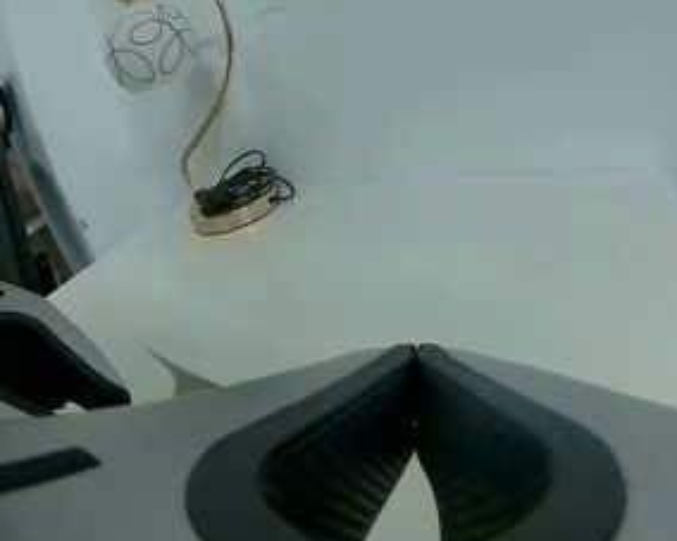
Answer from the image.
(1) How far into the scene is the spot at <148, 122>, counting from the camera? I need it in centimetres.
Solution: 75.5 cm
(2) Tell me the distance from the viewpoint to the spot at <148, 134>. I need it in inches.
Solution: 30.8 in
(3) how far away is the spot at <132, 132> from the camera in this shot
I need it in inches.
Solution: 32.1 in
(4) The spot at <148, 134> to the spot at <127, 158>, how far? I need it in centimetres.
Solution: 11.5 cm
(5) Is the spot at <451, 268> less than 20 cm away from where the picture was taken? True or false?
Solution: false
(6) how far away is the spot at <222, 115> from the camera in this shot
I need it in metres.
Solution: 0.619 m
